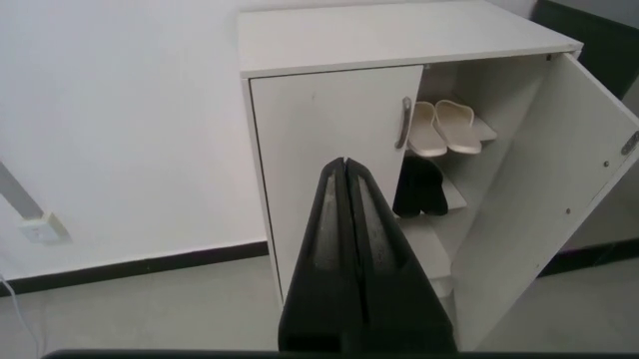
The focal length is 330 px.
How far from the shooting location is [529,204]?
639 millimetres

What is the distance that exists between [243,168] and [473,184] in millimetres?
617

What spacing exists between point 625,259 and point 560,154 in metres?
1.050

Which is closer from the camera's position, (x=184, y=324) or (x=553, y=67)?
(x=553, y=67)

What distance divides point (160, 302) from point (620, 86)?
1.303 m

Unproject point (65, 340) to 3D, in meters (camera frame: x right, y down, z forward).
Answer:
(-0.763, 0.472, 0.965)

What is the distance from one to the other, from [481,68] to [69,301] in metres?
1.388

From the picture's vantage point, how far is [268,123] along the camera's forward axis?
0.477 m

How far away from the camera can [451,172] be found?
92.6cm

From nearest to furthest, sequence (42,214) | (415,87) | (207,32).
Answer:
(415,87) → (207,32) → (42,214)

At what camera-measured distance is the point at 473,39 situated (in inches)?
20.72

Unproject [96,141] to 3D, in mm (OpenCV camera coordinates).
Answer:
(-534, -103, 770)

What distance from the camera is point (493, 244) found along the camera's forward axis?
76.9 centimetres

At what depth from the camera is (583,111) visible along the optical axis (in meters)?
0.502

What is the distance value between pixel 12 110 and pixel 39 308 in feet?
2.273

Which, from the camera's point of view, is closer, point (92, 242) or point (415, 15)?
point (415, 15)

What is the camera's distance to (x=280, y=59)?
450mm

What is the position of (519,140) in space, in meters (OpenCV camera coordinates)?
(0.406, -0.089, 0.653)

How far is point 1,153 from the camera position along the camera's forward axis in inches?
29.29

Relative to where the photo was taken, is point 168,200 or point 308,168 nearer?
point 308,168

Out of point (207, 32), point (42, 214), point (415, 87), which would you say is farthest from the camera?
point (42, 214)

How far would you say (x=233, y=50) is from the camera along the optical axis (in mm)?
692

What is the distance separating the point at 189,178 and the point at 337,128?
1.786 ft
